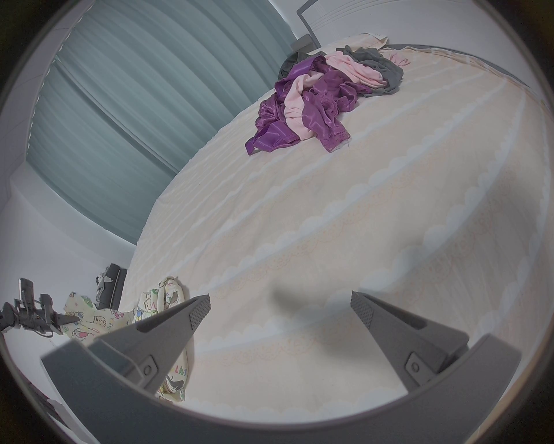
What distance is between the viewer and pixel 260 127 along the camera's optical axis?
1.142 feet

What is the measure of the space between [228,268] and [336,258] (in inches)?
5.16

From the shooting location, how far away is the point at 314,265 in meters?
0.125

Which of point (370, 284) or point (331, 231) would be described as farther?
point (331, 231)

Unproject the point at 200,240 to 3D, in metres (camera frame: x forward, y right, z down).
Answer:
(0.261, -0.143, 0.033)

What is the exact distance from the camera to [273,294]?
13.2cm

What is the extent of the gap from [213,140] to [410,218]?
1080 millimetres

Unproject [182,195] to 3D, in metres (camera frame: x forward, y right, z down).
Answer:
(0.548, -0.384, -0.110)

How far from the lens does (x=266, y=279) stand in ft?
0.476

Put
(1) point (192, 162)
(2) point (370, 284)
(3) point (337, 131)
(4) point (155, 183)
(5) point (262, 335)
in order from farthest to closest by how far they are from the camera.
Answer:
(4) point (155, 183), (1) point (192, 162), (3) point (337, 131), (5) point (262, 335), (2) point (370, 284)

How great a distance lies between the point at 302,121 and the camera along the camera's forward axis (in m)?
0.202

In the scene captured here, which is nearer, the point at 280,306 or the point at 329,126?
the point at 280,306

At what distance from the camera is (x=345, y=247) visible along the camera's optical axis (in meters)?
0.118

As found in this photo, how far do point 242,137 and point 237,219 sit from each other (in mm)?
382

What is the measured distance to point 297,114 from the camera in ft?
0.676

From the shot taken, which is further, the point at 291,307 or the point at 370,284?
the point at 291,307

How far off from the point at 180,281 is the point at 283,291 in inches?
8.57

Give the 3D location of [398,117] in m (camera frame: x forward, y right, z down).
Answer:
(0.147, 0.173, -0.148)

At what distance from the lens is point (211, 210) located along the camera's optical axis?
0.296 meters

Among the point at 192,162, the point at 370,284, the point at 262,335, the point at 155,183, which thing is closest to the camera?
the point at 370,284

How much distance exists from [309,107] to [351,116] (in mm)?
76

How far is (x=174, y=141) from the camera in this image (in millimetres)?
1159

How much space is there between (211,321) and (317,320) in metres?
0.130
